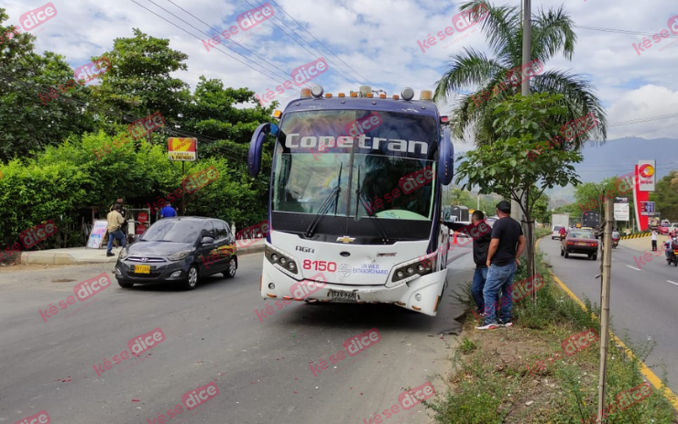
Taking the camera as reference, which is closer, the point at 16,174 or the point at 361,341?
the point at 361,341

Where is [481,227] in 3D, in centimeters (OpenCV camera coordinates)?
(226, 25, 823)

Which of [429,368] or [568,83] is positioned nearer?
[429,368]

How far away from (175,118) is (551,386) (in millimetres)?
32737

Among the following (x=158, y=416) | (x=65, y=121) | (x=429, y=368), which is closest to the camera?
(x=158, y=416)

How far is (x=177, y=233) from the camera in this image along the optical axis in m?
11.9

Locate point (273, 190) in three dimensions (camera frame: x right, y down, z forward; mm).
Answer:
(-1002, -323, 7910)

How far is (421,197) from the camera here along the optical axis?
7.67 m

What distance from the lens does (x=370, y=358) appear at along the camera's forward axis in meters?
6.50

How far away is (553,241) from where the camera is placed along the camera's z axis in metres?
61.6

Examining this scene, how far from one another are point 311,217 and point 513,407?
13.3ft

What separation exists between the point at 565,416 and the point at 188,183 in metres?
22.4

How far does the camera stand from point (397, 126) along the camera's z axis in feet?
25.7

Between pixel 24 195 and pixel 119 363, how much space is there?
1173 centimetres

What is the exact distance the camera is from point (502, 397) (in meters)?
4.36

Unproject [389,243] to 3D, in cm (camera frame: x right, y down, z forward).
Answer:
(72, 44, 735)

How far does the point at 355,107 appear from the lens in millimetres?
7918

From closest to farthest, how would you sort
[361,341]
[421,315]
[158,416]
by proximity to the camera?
[158,416] → [361,341] → [421,315]

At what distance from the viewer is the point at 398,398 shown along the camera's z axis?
5082mm

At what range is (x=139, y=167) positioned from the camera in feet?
66.5

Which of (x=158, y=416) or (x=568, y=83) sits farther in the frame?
(x=568, y=83)

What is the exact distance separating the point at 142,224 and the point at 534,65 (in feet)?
53.2

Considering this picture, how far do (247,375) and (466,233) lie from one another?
4.50 meters
